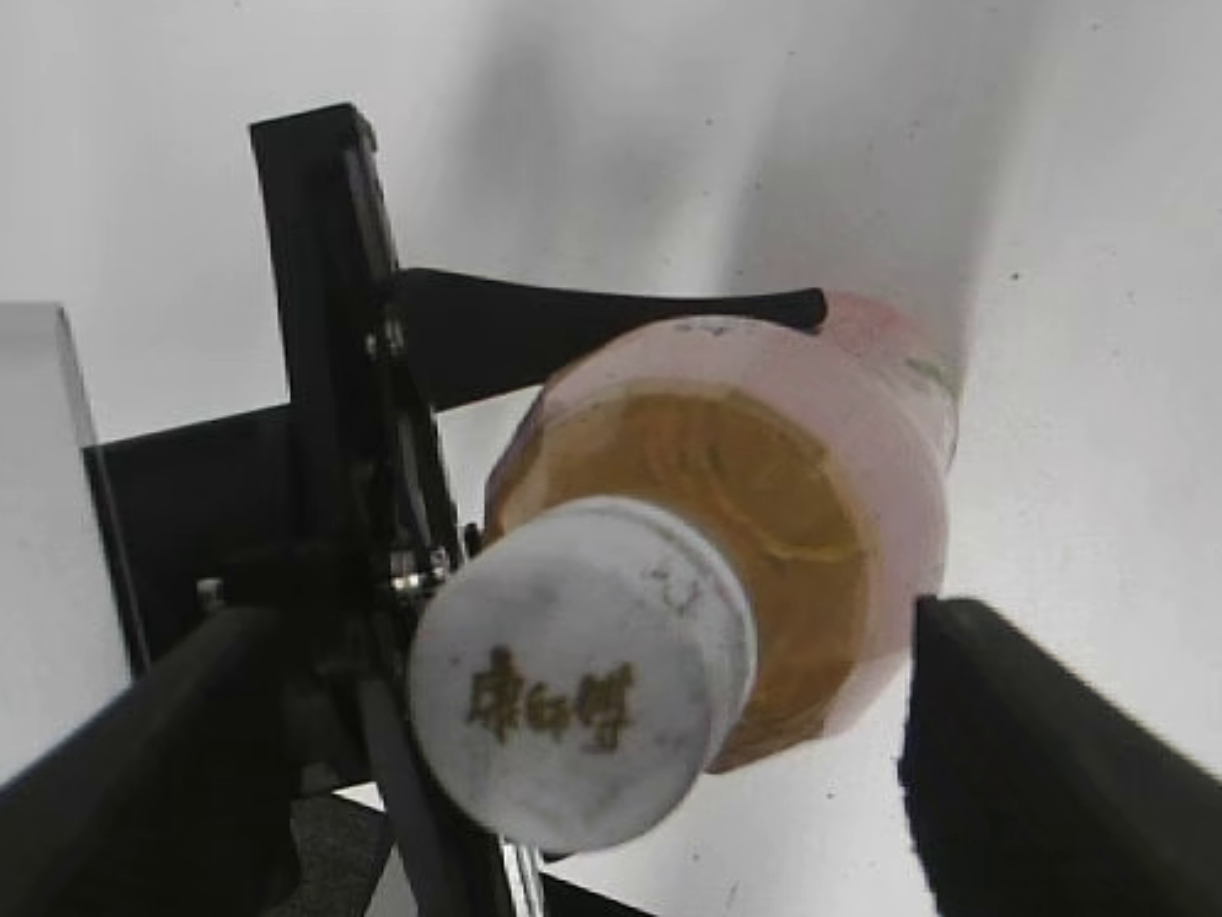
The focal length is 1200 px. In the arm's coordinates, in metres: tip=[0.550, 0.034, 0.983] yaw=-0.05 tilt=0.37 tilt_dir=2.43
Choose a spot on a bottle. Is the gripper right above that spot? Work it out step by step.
Bottle: at (601, 606)
Spot straight below the gripper: (599, 691)
Offset right in the picture ≈ 0.002 m
Offset up in the picture ≈ 0.012 m
Picture right, in the arm's axes = (cos(yaw), sin(yaw)) = (cos(-0.05), sin(-0.05)) = (0.999, -0.050)
Picture up, in the arm's axes = (-sin(yaw), cos(yaw)) = (0.050, 0.999)
Move = offset right × picture right + offset up × picture up = 0.002 × (0.999, -0.050) + 0.012 × (0.050, 0.999) = (0.003, 0.012) m
New position = tip + move = (0.550, 0.034) + (0.003, 0.012) = (0.553, 0.046) m
Length of the move = √(0.003² + 0.012²) = 0.012 m
Lined up (within 0.02 m)? 0.012 < 0.02, so yes
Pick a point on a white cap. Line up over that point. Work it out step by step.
White cap: at (586, 657)
Spot straight below the gripper: (599, 691)
Offset right in the picture ≈ 0.002 m
Offset up in the picture ≈ 0.007 m
Picture right, in the arm's axes = (cos(yaw), sin(yaw)) = (cos(-0.05), sin(-0.05)) = (0.999, -0.050)
Picture up, in the arm's axes = (-sin(yaw), cos(yaw)) = (0.050, 0.999)
Move = offset right × picture right + offset up × picture up = 0.002 × (0.999, -0.050) + 0.007 × (0.050, 0.999) = (0.002, 0.007) m
New position = tip + move = (0.550, 0.034) + (0.002, 0.007) = (0.552, 0.041) m
Length of the move = √(0.002² + 0.007²) = 0.007 m
Lined up to begin with (within 0.02 m)? 0.007 < 0.02, so yes
